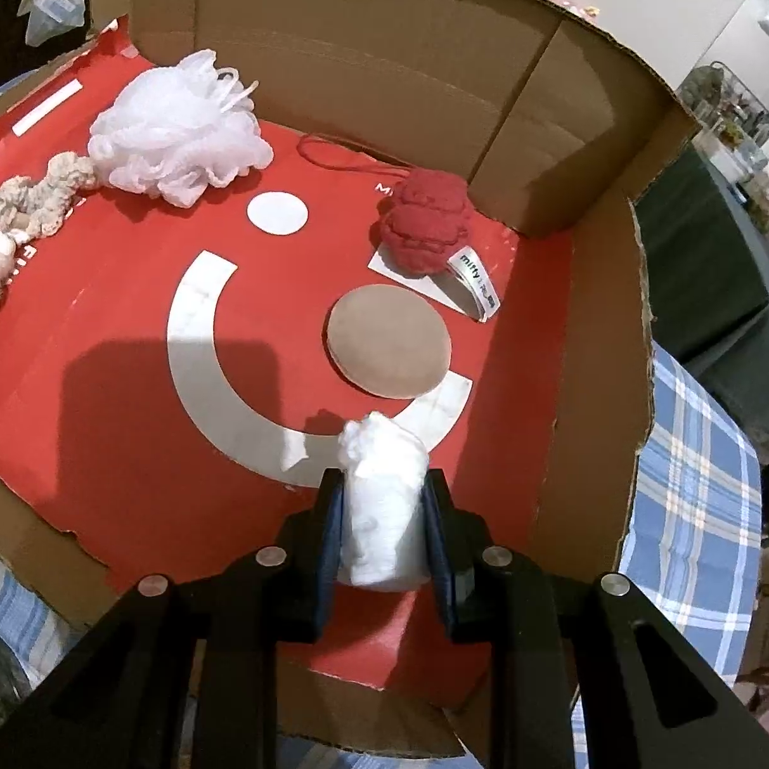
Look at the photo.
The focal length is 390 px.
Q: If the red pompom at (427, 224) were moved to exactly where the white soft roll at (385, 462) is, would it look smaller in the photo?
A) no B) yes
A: A)
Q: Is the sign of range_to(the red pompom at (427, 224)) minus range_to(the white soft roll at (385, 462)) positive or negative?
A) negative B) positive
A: B)
